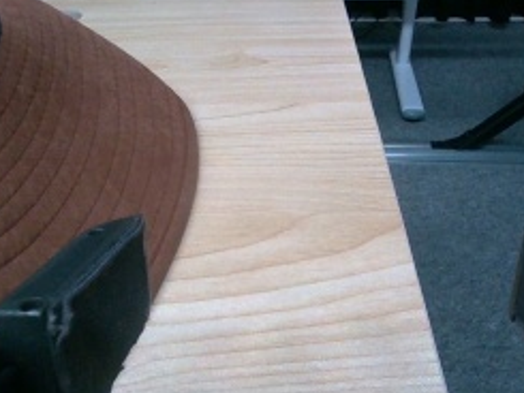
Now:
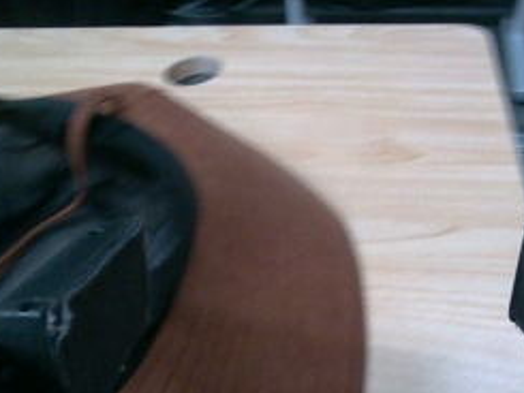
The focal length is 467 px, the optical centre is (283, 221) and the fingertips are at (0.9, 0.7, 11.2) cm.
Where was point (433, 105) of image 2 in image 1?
[285, 31]
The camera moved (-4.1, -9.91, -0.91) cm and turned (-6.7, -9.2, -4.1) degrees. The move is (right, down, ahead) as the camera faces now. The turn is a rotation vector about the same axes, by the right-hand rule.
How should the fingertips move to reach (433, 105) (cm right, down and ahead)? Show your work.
Same point in image 1: (285, 31)
Lens distortion: small
With the camera's turn undone = (285, 31) rotated by (6.7, 9.2, 4.1) degrees = (380, -37)
Parallax in y = -37 - 105 = -142 px
Pixels from centre = -37 - 221 = -258 px
Depth = (focal length × move down - pixels from centre × move ahead) / parallax = (467 × (-9.91) - (-258) × (-0.91)) / (-142) = (-4627.97 - 234.78) / (-142) = -4862.75 / (-142) = 34.2 cm
Right of the camera = (x - centre x) × depth / focal length = (433 - 283) × 34.2 / 467 = 11.0 cm
Down from the camera = (y - centre y) × depth / focal length = (105 - 221) × 34.2 / 467 = -8.5 cm
Offset = (right, down, depth) - fingertips = (11.0, -8.5, 34.2) - (0.9, 0.7, 11.2) = (10.1, -9.2, 23.0) cm
If I closed now, would that point be between the fingertips? no
